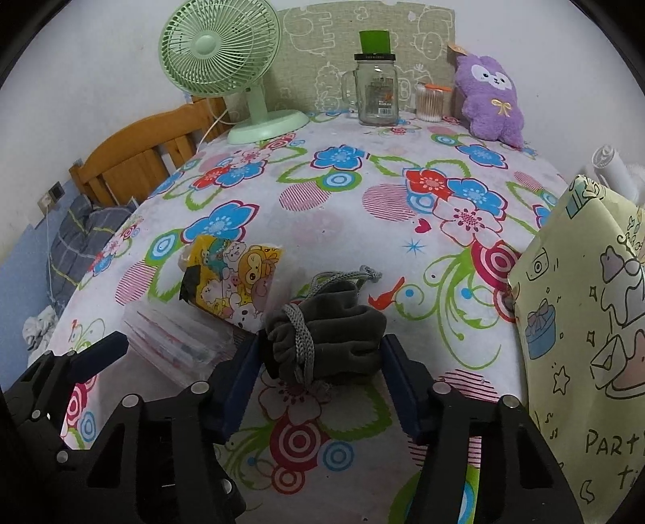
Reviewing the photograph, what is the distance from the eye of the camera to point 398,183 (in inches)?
9.52

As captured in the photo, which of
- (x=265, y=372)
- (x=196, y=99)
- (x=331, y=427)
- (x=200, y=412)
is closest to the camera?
(x=200, y=412)

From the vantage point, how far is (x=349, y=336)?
0.364ft

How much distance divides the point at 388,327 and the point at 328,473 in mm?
90

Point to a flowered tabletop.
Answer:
[342, 226]

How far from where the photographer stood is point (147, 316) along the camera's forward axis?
169mm

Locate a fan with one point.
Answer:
(219, 44)

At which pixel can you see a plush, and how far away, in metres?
(489, 99), 0.280 metres

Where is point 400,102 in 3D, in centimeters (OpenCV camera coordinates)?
(18.1, -39.2, 44.0)

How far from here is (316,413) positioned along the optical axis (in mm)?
116

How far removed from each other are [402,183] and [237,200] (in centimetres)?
18.4

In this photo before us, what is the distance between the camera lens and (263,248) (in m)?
0.14

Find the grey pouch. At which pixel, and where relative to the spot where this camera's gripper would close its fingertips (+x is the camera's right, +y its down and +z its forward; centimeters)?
(326, 337), offset (0.2, -0.9, -2.1)

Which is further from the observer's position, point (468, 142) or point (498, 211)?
point (468, 142)

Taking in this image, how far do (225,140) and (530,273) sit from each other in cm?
55.9

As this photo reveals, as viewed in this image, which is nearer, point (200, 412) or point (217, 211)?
point (200, 412)

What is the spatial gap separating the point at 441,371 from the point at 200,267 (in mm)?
159

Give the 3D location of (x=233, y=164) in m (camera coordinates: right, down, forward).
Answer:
(-0.135, -0.174, 0.342)

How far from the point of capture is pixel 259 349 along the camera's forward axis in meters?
0.11

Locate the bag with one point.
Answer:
(584, 323)

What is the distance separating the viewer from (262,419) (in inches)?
4.58

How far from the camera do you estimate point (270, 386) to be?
0.421 feet
